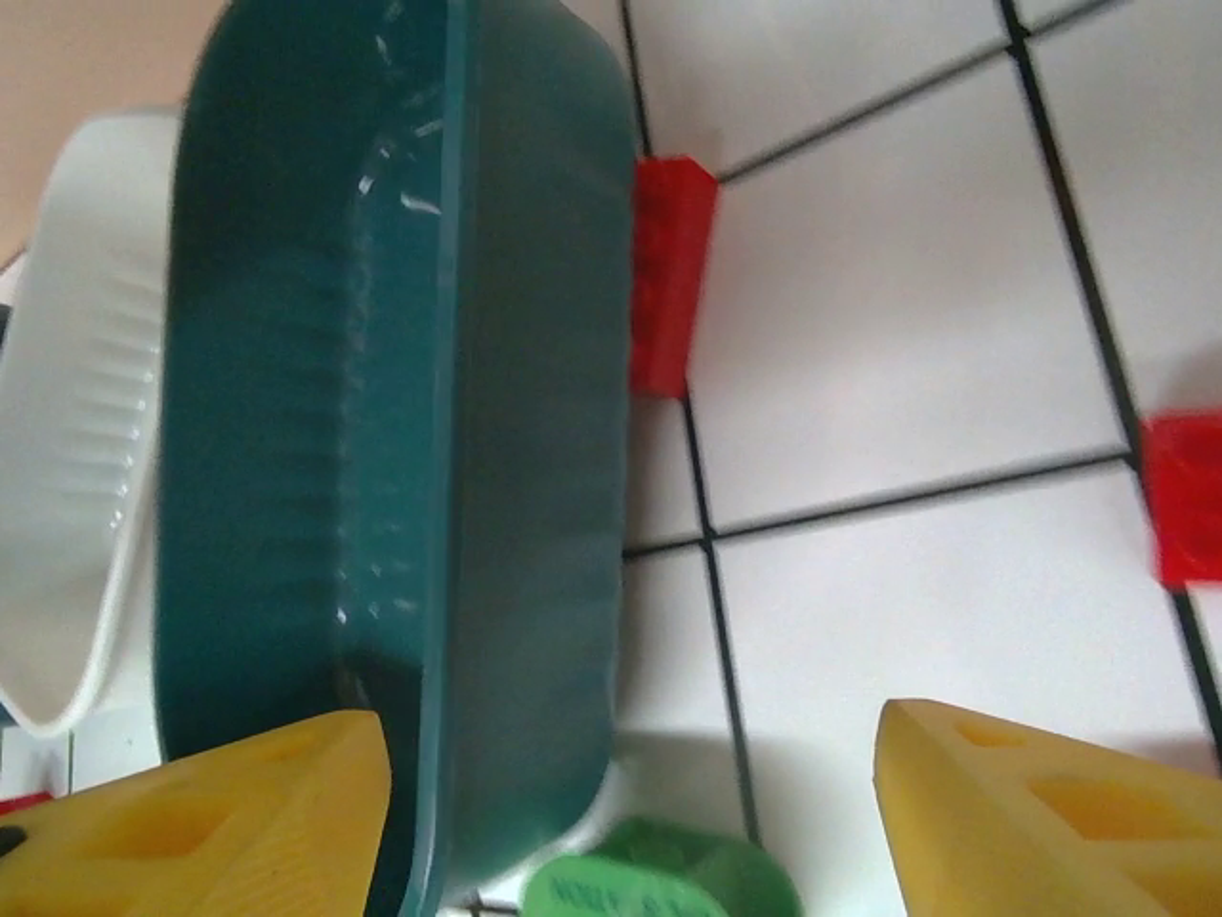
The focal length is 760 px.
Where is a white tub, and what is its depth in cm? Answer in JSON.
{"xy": [77, 440], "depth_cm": 41.5}
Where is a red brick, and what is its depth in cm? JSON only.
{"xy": [673, 270], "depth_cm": 20.5}
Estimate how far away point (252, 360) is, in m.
0.25
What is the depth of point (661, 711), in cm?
20.7
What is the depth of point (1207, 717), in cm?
14.2
